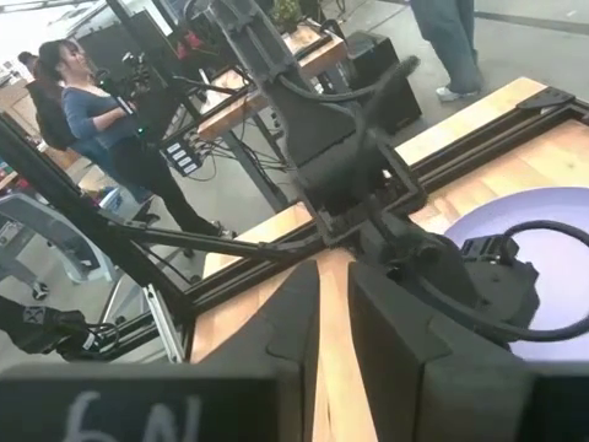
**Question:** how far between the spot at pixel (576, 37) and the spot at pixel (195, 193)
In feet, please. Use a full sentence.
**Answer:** From the spot at pixel (576, 37) to the spot at pixel (195, 193) it is 9.7 feet.

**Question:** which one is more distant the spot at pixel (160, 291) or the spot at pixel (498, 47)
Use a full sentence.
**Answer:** As for the spot at pixel (160, 291) and the spot at pixel (498, 47), the farther away is the spot at pixel (498, 47).

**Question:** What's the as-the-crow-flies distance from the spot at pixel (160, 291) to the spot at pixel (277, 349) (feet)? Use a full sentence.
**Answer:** Measured point to point, the spot at pixel (160, 291) and the spot at pixel (277, 349) are 2.3 feet apart.

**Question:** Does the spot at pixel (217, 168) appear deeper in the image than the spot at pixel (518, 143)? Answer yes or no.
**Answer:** yes

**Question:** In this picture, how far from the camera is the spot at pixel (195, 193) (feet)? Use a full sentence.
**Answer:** The spot at pixel (195, 193) is at a depth of 11.6 feet.

